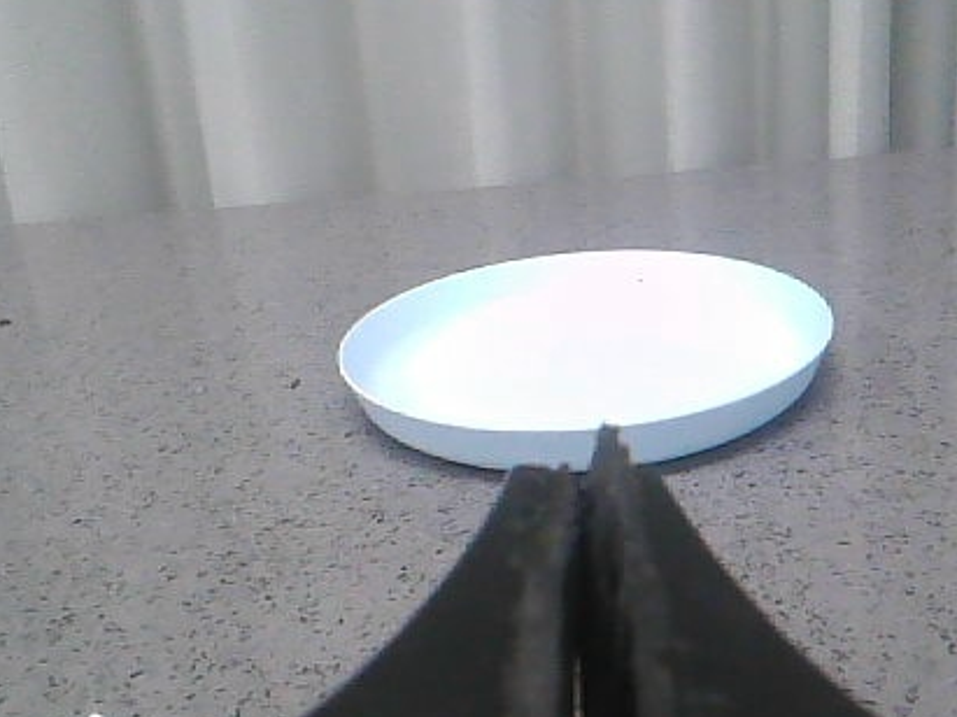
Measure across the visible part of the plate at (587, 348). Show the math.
Real size: about 17.6 cm
Edge pixels: (347, 385), (831, 336)
Size in the image = sqrt((831 - 347)^2 + (385 - 336)^2) = 486 px
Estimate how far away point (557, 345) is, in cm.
47.1
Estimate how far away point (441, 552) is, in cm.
32.5
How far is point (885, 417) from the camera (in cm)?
38.6
